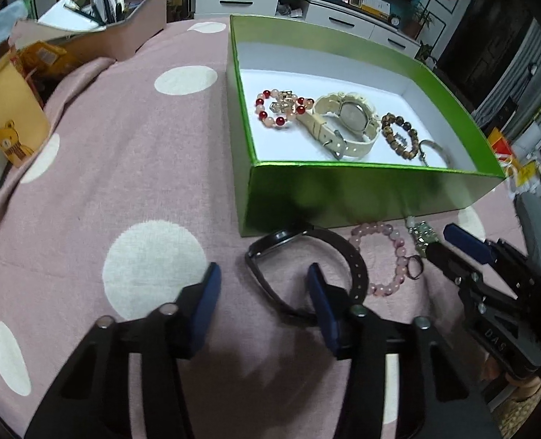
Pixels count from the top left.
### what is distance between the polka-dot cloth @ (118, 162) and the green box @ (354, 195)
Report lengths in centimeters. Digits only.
17

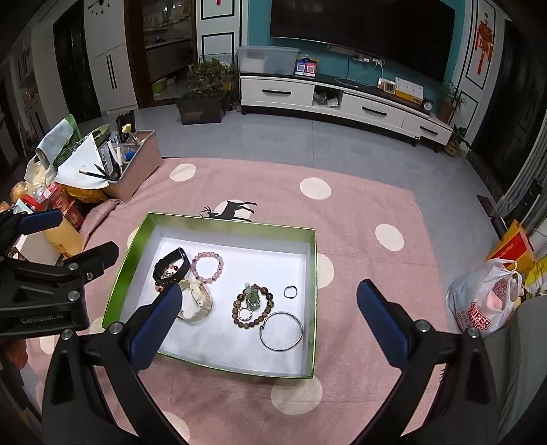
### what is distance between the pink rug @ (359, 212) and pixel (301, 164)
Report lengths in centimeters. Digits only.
91

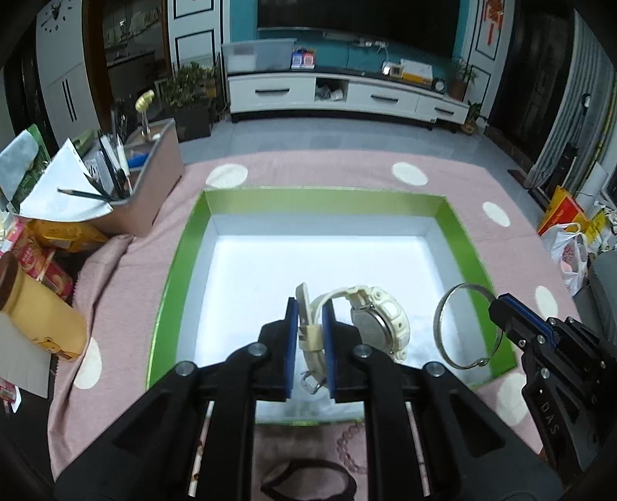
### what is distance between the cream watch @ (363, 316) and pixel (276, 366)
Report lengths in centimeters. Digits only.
7

